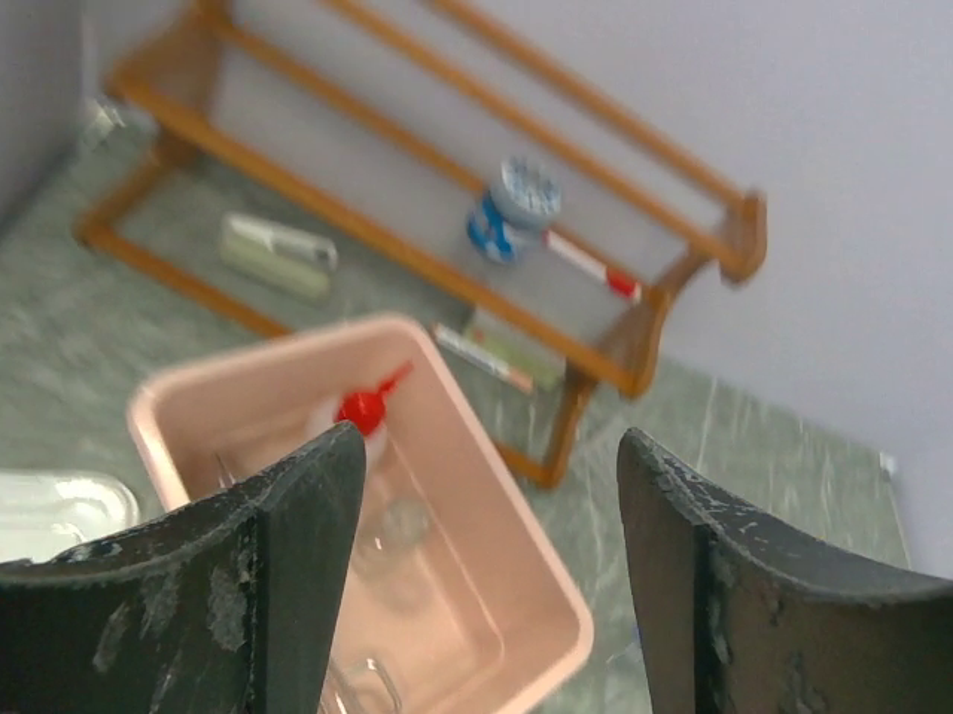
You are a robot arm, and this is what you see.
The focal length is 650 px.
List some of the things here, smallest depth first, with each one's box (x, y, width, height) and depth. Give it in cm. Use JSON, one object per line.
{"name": "red plastic object", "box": [335, 363, 77, 74], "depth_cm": 44.9}
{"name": "clear plastic object", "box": [353, 497, 77, 80], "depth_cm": 48.0}
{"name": "pink plastic bin", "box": [130, 317, 463, 397], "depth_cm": 52.5}
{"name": "wooden rack", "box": [76, 0, 691, 488], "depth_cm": 52.8}
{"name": "blue and white container", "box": [468, 158, 93, 105], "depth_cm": 53.5}
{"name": "red and white marker", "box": [544, 231, 98, 72], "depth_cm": 62.7}

